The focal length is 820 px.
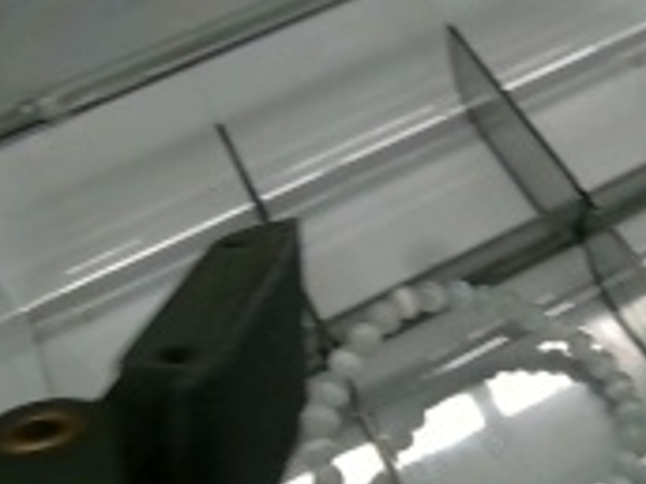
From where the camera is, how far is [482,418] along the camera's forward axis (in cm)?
16.0

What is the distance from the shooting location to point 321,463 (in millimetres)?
162

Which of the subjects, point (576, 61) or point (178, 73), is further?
point (576, 61)

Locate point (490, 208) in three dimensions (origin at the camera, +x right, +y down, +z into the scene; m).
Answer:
(0.039, -0.008, 0.188)

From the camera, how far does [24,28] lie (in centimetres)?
25.1

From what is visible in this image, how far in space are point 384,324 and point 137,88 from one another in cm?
7.1

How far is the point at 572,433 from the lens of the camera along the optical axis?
155 millimetres

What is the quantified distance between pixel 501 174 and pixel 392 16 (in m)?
0.044

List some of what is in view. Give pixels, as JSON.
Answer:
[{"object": "white bead bracelet", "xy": [463, 388]}]

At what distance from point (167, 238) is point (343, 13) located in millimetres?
66

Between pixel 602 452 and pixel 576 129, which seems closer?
pixel 602 452

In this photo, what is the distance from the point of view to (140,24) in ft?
0.800

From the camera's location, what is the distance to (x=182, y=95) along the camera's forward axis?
0.604 ft

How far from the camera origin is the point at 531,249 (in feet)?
0.560

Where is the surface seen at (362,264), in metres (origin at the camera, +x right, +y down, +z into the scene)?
(0.010, 0.005, 0.187)

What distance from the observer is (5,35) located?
25.0 centimetres

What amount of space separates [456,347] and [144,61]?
87mm

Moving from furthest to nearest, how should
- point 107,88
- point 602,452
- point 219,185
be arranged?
point 219,185
point 107,88
point 602,452
